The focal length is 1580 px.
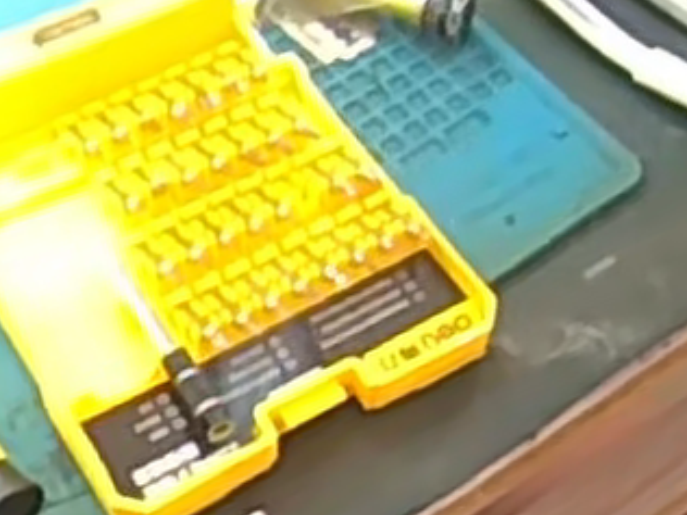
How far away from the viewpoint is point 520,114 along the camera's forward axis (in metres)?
0.440

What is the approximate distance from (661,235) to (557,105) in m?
0.050

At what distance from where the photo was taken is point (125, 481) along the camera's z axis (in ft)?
1.193

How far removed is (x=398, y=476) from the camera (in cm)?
37.8

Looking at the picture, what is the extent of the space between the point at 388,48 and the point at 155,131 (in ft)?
0.259

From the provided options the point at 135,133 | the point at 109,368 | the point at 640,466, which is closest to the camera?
the point at 109,368

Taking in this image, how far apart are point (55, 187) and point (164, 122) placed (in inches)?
1.28

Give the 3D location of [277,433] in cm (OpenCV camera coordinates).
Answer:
(-1.5, 4.1, 36.8)

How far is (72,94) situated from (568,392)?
0.150m

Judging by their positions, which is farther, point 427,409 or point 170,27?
point 170,27

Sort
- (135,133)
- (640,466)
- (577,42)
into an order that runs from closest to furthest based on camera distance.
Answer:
(135,133) → (577,42) → (640,466)

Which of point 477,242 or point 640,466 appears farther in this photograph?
point 640,466

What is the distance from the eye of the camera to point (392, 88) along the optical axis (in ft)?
1.463

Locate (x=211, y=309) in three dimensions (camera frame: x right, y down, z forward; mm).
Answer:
(-32, 13, 381)

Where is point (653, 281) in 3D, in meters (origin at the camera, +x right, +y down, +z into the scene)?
(0.080, 0.006, 0.409)

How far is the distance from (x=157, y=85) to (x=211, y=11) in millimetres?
26

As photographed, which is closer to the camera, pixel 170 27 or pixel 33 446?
pixel 33 446

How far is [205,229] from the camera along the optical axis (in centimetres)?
39.8

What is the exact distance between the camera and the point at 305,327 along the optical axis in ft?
1.271

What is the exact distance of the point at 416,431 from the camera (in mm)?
384

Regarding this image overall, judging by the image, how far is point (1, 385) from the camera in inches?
15.30

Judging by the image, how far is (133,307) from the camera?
37.9cm

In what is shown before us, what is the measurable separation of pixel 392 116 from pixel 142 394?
0.118m
